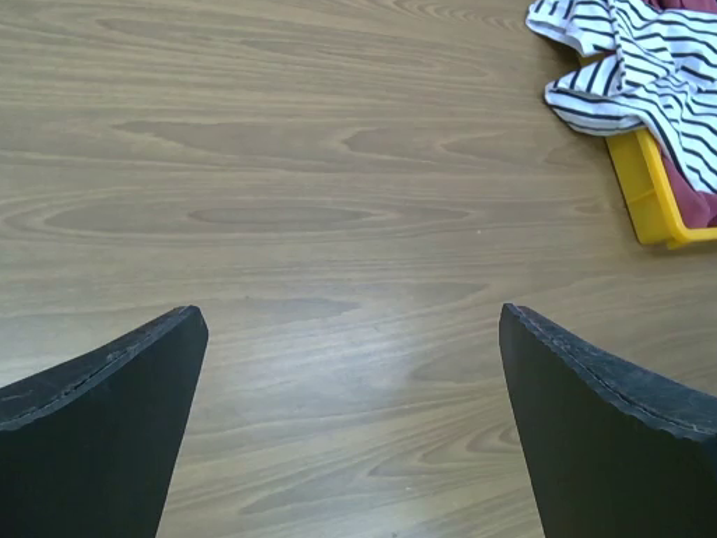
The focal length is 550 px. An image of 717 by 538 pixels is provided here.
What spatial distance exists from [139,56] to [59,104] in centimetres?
7.5

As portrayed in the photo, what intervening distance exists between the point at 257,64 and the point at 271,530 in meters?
0.376

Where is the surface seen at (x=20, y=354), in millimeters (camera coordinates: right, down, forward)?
(-213, 54, 348)

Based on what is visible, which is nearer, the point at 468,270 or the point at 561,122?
the point at 468,270

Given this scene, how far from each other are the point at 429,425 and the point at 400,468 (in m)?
0.043

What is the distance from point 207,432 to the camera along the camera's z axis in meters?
0.378

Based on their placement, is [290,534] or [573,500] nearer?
[573,500]

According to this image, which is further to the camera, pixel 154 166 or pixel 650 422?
pixel 154 166

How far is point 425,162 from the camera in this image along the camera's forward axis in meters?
0.527

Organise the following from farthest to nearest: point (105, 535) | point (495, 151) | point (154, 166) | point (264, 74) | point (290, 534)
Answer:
point (495, 151)
point (264, 74)
point (154, 166)
point (290, 534)
point (105, 535)

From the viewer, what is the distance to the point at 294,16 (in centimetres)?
51.5

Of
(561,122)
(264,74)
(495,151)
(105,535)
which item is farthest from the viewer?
(561,122)

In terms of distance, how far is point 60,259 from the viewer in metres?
0.373

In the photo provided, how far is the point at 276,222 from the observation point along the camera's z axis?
445 millimetres

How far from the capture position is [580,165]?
2.030ft

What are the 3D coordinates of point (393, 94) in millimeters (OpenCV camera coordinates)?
(35, -173, 536)

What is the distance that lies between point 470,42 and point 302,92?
0.754 feet

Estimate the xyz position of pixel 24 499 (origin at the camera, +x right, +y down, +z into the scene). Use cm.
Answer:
(-4.5, 3.1, 7.5)

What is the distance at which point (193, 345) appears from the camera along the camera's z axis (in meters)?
0.144

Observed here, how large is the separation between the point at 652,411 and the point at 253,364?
353 millimetres

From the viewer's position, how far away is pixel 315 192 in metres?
0.468

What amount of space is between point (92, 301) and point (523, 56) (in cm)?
53.3

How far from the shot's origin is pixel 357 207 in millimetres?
480
